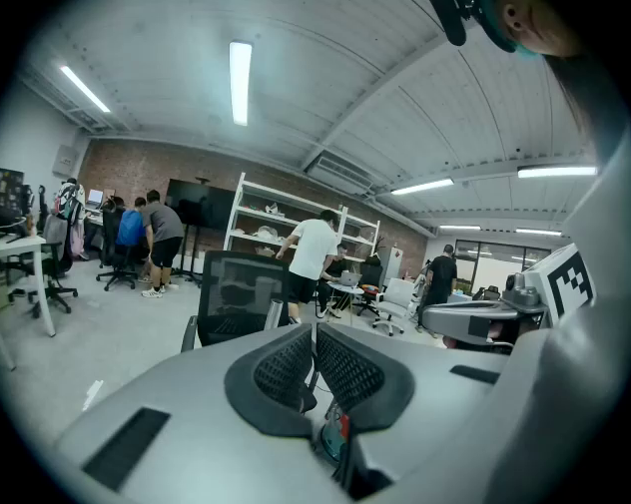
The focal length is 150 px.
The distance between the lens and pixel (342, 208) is 304.6 centimeters.
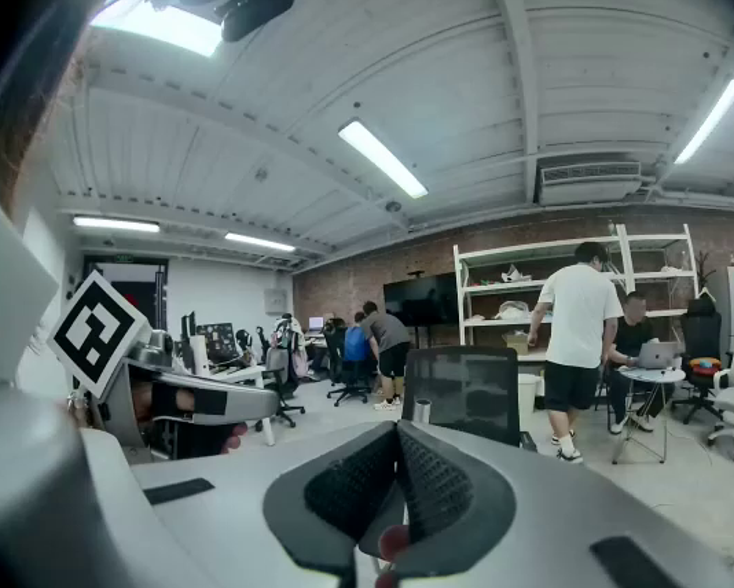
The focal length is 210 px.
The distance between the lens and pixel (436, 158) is 219.5 centimeters.
